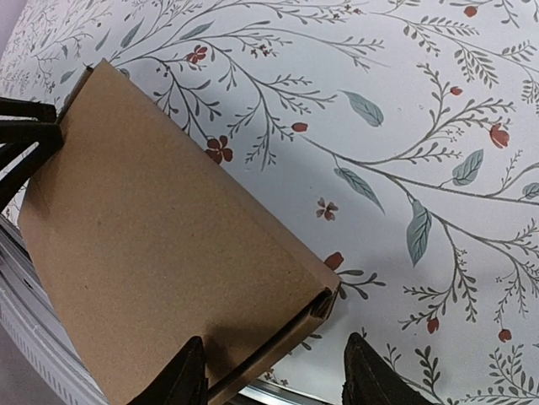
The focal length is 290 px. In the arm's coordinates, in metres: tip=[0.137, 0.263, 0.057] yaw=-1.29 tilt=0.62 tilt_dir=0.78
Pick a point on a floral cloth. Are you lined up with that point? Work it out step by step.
Floral cloth: at (376, 121)
Going straight down, the gripper lands at: (274, 348)
Gap right in the image ~ 0.042 m
Gap up in the image ~ 0.094 m
Image right, in the arm's axes = (cos(yaw), sin(yaw)) = (cos(-1.29), sin(-1.29)) = (0.277, -0.961)
Image up, in the arm's axes = (-sin(yaw), cos(yaw)) = (0.961, 0.277)
Move = gap right * image right + gap up * image up = 0.042 * (0.277, -0.961) + 0.094 * (0.961, 0.277) = (0.102, -0.014) m
Target = tip + move = (0.137, 0.263) + (0.102, -0.014) = (0.239, 0.249) m
Length of the move = sqrt(0.102**2 + (-0.014)**2) = 0.103 m
Lined up (within 0.02 m)? 0.103 >= 0.02, so no
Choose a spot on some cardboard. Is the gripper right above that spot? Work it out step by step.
Cardboard: at (154, 252)
Going straight down, the gripper lands at: (274, 348)
Gap right in the image ~ -0.046 m
Gap up in the image ~ 0.034 m
Image right, in the arm's axes = (cos(yaw), sin(yaw)) = (cos(-1.29), sin(-1.29)) = (0.277, -0.961)
Image up, in the arm's axes = (-sin(yaw), cos(yaw)) = (0.961, 0.277)
Move = gap right * image right + gap up * image up = -0.046 * (0.277, -0.961) + 0.034 * (0.961, 0.277) = (0.020, 0.054) m
Target = tip + move = (0.137, 0.263) + (0.020, 0.054) = (0.157, 0.317) m
Length of the move = sqrt(0.020**2 + 0.054**2) = 0.058 m
Lined up (within 0.02 m)? 0.058 >= 0.02, so no
